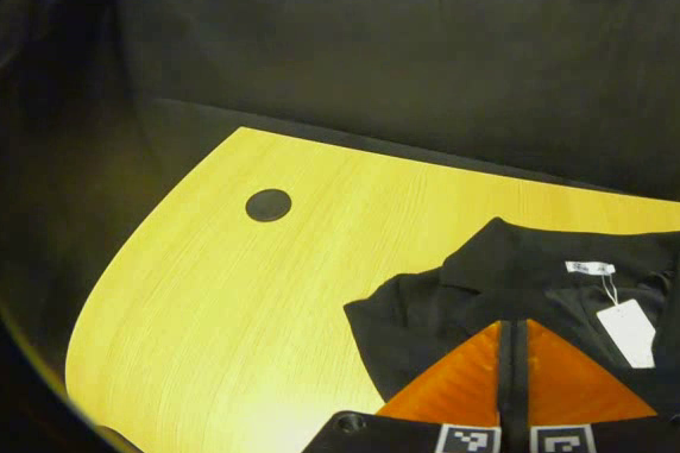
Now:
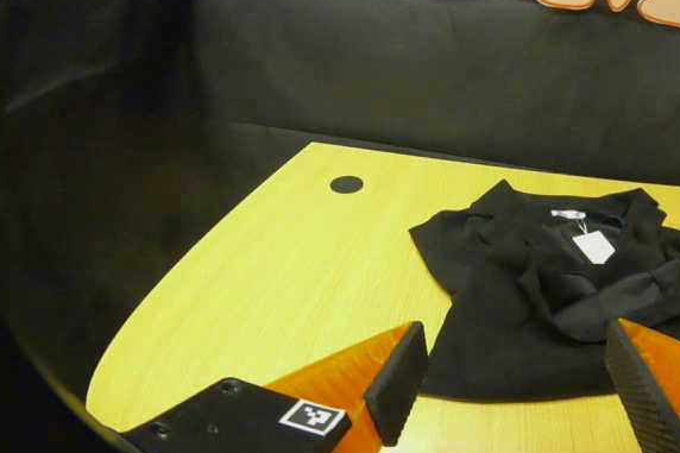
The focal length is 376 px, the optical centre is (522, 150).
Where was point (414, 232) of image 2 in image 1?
[353, 313]
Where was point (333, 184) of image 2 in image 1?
[250, 205]
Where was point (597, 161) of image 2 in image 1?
[626, 168]
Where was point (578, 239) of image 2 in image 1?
[605, 316]
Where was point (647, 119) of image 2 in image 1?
out of view
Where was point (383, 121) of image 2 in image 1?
[336, 100]
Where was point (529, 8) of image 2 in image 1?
out of view
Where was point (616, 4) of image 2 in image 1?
out of view
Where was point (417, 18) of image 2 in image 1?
out of view
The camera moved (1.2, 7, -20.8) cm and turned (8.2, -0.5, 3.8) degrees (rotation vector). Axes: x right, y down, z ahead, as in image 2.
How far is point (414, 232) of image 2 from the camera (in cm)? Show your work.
In image 1: (353, 313)
Lens distortion: too large to triangulate
Estimated depth ≈ 42.4 cm
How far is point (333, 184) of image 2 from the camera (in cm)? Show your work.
In image 1: (250, 205)
Lens distortion: too large to triangulate
Estimated depth ≈ 50.5 cm
